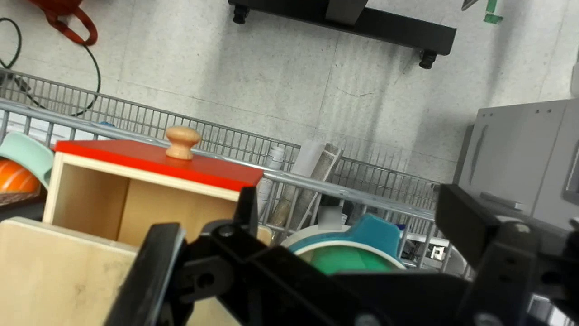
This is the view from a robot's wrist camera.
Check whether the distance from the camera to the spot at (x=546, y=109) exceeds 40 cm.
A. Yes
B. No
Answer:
A
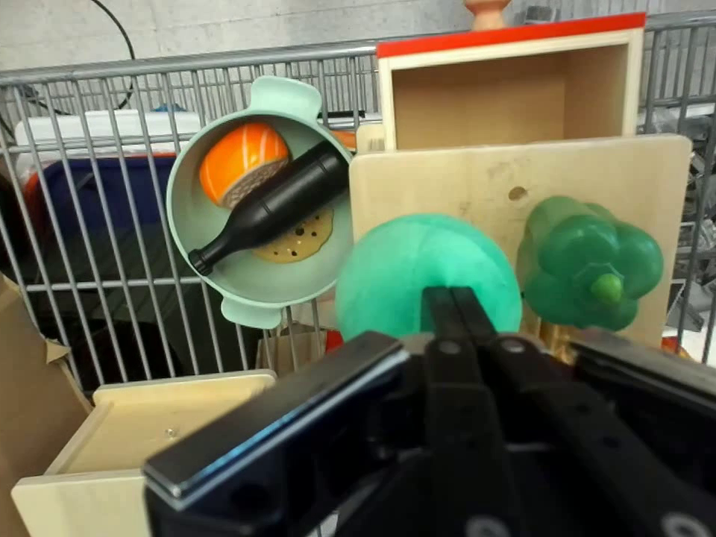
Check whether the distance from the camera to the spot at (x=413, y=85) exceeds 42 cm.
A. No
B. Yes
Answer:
A
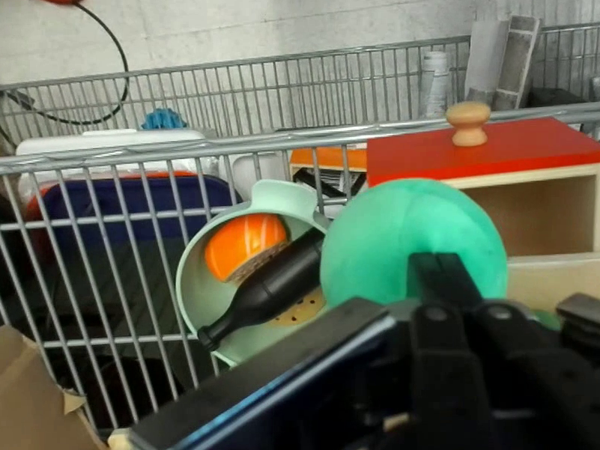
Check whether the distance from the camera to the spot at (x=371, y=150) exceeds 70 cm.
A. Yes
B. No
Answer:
B
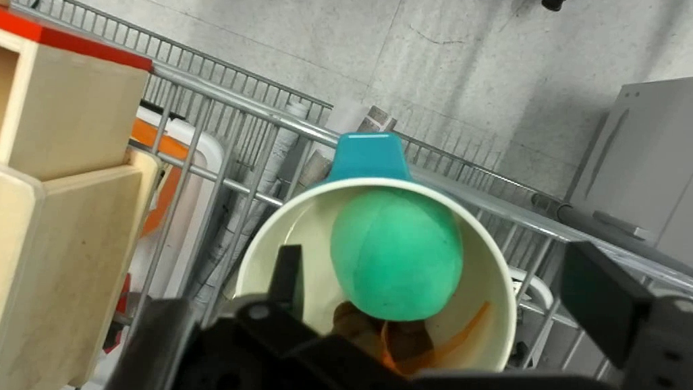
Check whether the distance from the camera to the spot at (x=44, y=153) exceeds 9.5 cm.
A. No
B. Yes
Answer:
B
